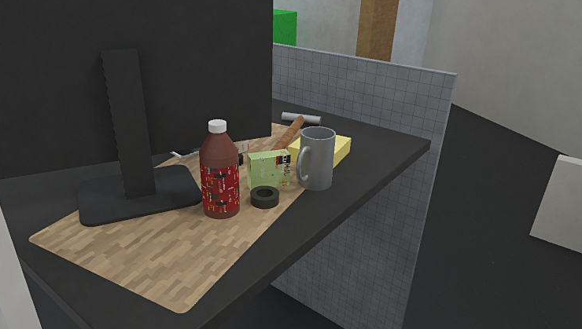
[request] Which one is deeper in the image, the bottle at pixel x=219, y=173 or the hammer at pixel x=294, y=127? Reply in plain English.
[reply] Between the hammer at pixel x=294, y=127 and the bottle at pixel x=219, y=173, the one lying at greater depth is the hammer.
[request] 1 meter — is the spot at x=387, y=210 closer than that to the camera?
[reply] no
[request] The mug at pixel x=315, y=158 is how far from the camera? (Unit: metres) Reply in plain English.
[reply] The distance between the lens and the mug at pixel x=315, y=158 is 0.797 meters.
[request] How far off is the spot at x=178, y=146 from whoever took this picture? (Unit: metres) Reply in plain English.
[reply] The scene depth at the spot at x=178, y=146 is 0.784 meters.
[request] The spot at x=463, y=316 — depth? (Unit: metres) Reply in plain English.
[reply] The camera is separated from the spot at x=463, y=316 by 1.721 meters.
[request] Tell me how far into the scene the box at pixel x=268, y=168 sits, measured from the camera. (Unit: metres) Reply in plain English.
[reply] Seen from the camera, the box at pixel x=268, y=168 lies at a depth of 0.810 meters.
